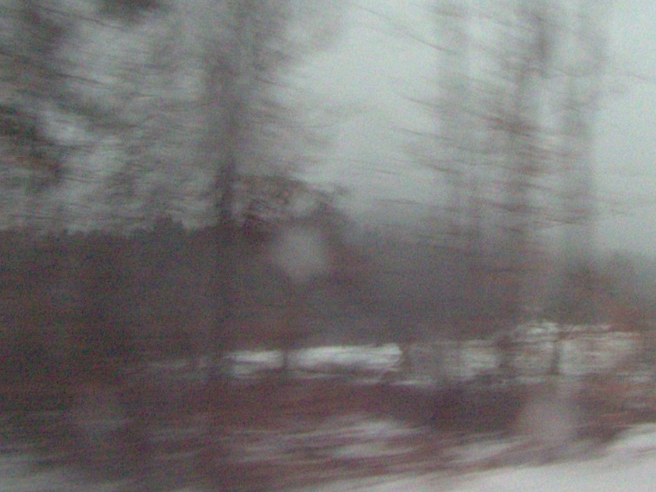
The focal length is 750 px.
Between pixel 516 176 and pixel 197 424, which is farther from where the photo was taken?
pixel 516 176

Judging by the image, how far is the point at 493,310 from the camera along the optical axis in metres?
12.2

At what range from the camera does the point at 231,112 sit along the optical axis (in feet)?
16.4

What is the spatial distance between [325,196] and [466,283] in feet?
111

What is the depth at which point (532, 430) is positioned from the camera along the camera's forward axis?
1211cm

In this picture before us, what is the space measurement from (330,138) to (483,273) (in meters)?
7.39

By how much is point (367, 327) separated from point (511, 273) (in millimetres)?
3271

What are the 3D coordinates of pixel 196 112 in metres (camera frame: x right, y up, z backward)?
(-0.94, 0.92, -5.52)

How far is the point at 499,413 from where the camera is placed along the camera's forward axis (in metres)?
11.6

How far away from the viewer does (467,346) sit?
39.3 feet

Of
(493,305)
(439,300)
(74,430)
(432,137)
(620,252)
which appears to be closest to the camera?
(620,252)

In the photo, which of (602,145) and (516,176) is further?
(516,176)

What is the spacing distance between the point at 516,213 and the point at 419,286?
2638mm

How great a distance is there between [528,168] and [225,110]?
7.93 metres

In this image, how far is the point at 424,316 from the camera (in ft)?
46.3

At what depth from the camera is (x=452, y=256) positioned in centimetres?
1172

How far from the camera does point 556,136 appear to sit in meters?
12.6

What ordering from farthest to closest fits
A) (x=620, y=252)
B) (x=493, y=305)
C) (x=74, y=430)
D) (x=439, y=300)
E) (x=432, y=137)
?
(x=432, y=137) > (x=439, y=300) > (x=493, y=305) > (x=74, y=430) > (x=620, y=252)

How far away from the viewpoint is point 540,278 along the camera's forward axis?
1181cm

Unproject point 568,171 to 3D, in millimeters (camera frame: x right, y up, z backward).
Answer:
(3224, 958, -10074)

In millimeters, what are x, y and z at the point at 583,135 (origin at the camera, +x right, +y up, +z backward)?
(3390, 1398, -10001)

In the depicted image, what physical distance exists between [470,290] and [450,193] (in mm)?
2414

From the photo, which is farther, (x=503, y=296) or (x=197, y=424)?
(x=503, y=296)
